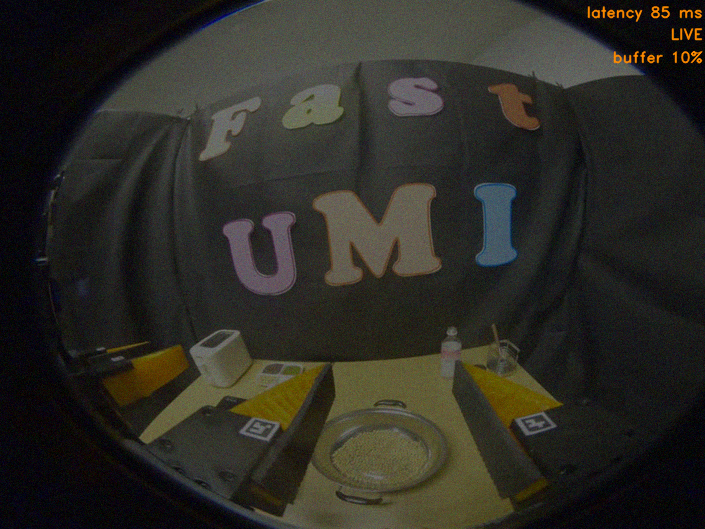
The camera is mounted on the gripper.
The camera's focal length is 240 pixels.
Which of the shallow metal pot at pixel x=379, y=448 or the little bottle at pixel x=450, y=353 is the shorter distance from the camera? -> the shallow metal pot
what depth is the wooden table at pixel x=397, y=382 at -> 24.7 in
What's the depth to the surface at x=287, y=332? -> 31.1 in
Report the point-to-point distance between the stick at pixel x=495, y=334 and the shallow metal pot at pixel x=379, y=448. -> 19.6 in
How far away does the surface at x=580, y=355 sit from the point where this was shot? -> 20.9 in
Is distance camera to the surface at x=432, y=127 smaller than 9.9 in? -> no
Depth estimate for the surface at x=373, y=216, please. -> 26.8 in
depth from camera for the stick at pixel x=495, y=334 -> 23.3 in
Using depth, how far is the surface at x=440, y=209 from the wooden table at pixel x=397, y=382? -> 24.1 in
